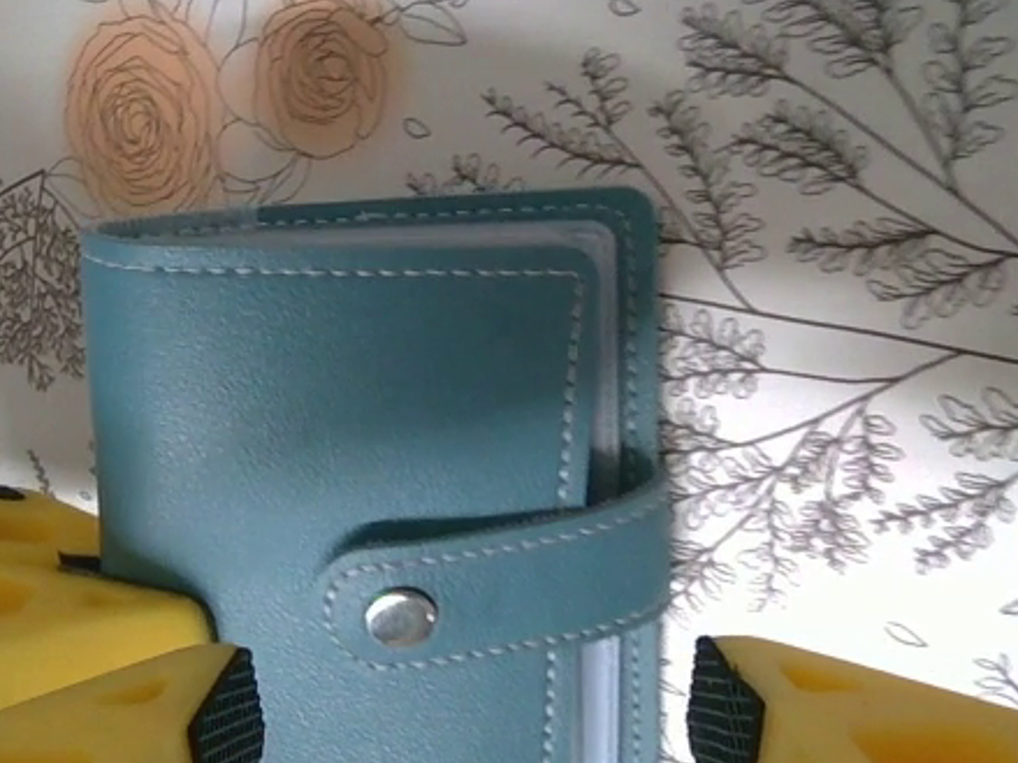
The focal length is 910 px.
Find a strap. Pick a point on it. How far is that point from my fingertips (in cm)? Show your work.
Where the fingertips would meet: at (475, 680), depth ≈ 9.3 cm
Strap: at (541, 580), depth ≈ 12.3 cm
Forward = object depth - fingertip depth = 12.3 - 9.3 = 3.0 cm
Right of the fingertips ≈ 0.9 cm
Down from the fingertips ≈ -0.2 cm
Total distance = sqrt(forward^2 + right^2 + down^2) = sqrt(3.0^2 + 0.9^2 + (-0.2)^2) = 3.1 cm
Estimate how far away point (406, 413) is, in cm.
11.9
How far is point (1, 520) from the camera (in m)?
0.14
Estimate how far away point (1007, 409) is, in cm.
11.8
